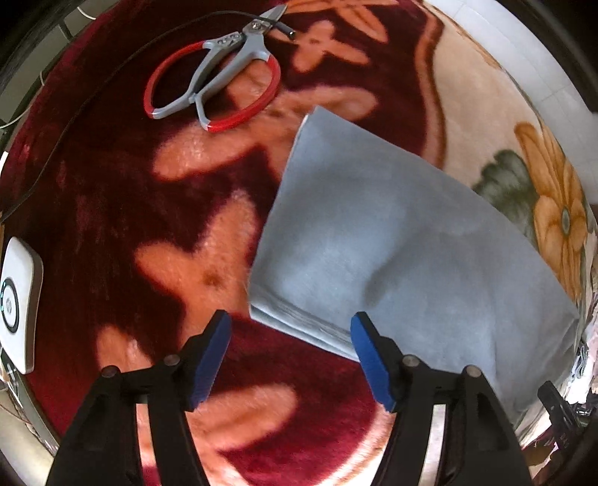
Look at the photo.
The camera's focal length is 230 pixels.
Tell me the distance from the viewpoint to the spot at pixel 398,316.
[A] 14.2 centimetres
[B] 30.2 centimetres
[A]

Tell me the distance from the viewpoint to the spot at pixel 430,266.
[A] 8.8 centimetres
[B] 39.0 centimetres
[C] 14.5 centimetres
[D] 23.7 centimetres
[C]

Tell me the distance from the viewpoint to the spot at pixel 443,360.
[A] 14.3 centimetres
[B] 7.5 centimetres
[A]

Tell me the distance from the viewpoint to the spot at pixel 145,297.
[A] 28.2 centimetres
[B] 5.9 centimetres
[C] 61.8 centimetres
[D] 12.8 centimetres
[D]

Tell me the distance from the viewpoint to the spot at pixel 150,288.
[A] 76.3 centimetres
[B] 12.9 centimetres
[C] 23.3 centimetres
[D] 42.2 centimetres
[B]

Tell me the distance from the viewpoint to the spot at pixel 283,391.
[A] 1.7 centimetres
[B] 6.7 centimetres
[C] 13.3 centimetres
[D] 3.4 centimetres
[C]

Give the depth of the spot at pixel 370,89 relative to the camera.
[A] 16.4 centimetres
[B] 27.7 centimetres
[A]

